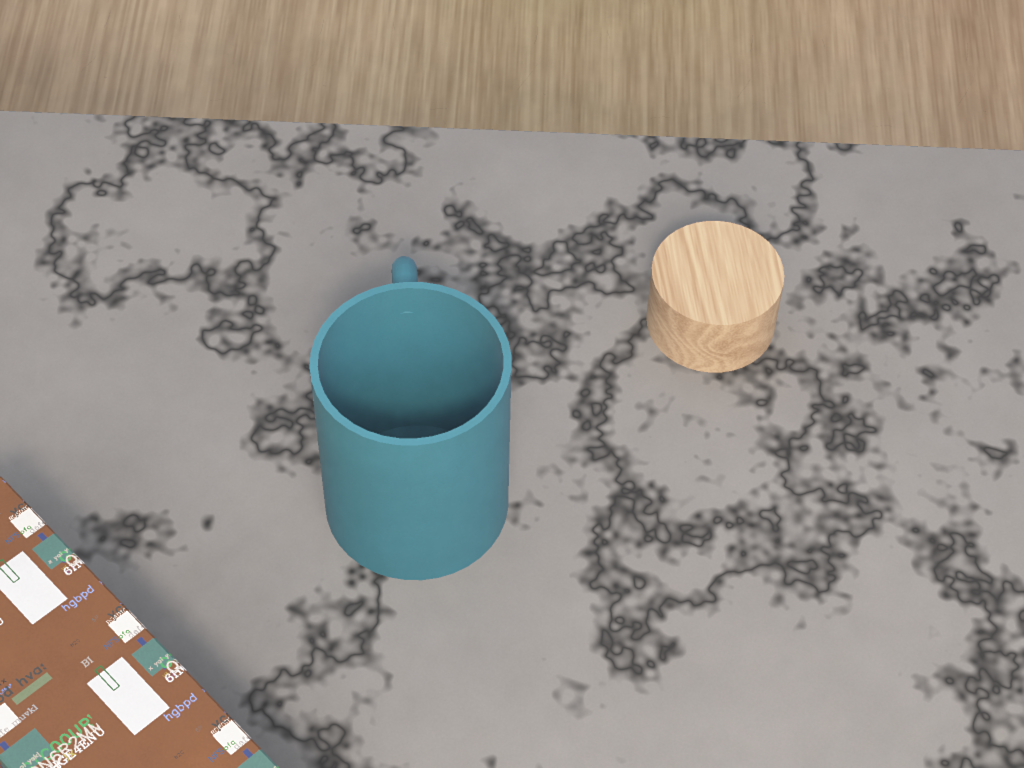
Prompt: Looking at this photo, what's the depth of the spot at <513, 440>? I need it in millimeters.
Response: 870 millimetres

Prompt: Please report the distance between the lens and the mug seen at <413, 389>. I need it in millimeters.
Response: 847 millimetres

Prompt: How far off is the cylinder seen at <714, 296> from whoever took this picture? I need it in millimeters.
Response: 872 millimetres

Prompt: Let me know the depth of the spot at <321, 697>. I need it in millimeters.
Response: 801 millimetres

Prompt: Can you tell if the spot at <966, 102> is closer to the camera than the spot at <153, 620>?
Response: no

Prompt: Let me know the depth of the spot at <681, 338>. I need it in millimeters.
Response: 879 millimetres

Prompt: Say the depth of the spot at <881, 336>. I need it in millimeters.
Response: 903 millimetres

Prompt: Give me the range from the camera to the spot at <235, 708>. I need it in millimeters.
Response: 797 millimetres

